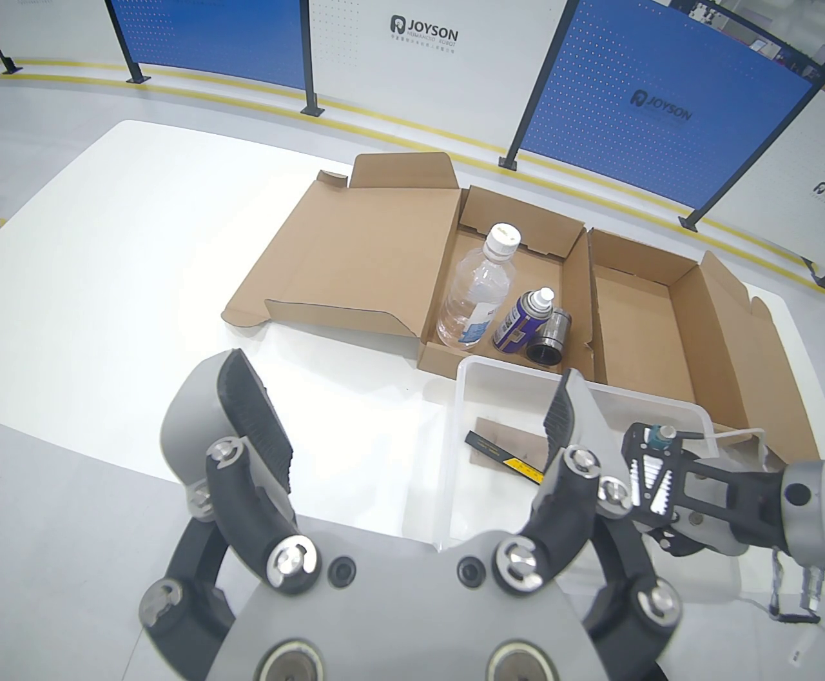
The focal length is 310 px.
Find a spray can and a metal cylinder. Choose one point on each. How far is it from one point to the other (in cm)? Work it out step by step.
Spray can: at (531, 311), depth ≈ 36.5 cm
Metal cylinder: at (545, 348), depth ≈ 41.1 cm
Gap in the image plane ≈ 5.8 cm
Depth gap = 41.1 - 36.5 = 4.6 cm
Total distance = sqrt(gap in the image plane^2 + depth gap^2) = sqrt(5.8^2 + 4.6^2) = 7.4 cm
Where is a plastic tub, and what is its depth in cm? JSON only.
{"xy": [477, 497], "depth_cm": 35.1}
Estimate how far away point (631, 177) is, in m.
2.10
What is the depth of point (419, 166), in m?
0.51
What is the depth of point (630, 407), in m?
0.35
